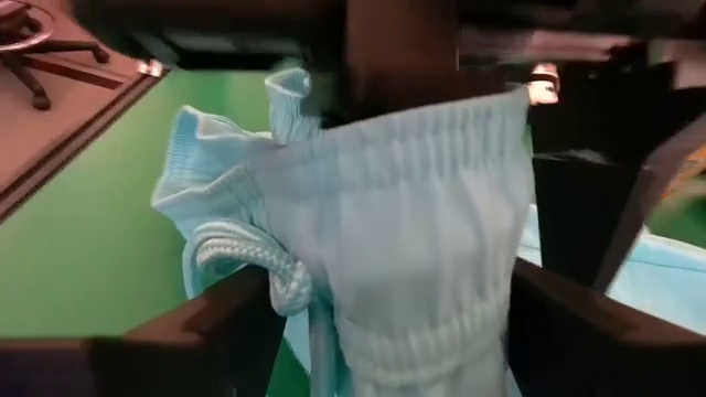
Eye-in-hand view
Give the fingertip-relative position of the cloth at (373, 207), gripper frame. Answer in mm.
left 6, up 31, back 35
